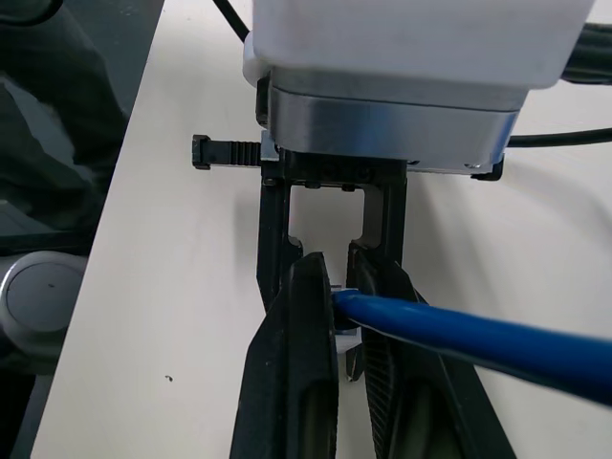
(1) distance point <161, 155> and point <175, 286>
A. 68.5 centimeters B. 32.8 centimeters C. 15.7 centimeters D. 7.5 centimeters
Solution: D.
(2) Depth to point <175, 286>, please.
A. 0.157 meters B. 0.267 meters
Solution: A.
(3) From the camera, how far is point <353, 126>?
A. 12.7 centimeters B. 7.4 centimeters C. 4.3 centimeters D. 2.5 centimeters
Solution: B.
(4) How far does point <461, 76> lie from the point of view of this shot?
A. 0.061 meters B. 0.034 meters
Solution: A.
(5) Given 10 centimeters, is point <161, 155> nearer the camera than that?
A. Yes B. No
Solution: B.
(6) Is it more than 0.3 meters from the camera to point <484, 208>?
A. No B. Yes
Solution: A.
